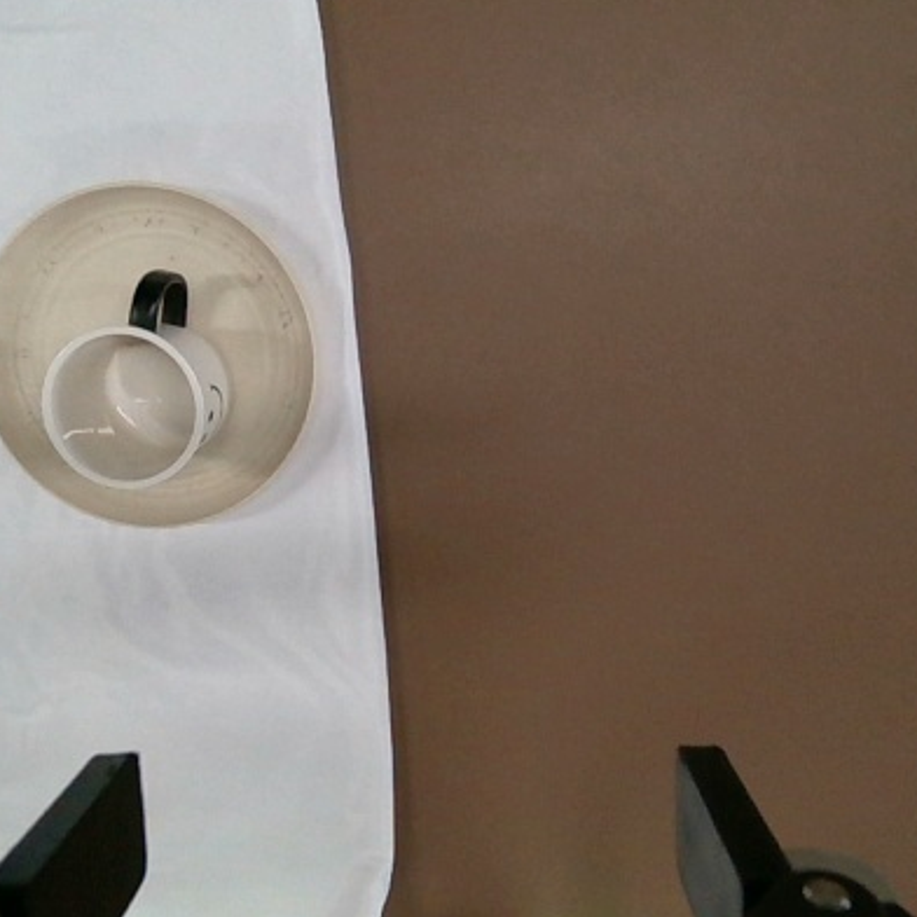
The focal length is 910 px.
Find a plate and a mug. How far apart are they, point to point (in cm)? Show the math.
Plate: pixel (258, 316), depth ≈ 59.9 cm
Mug: pixel (134, 410), depth ≈ 59.8 cm
Difference across the image ≈ 10.3 cm
Depth difference = 59.9 − 59.8 = 0.1 cm
Total distance = √(difference across the image² + depth difference²) = √(10.3² + 0.1²) = 10.3 cm
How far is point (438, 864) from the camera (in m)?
0.682
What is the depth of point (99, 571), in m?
0.636
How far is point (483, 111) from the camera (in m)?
0.581
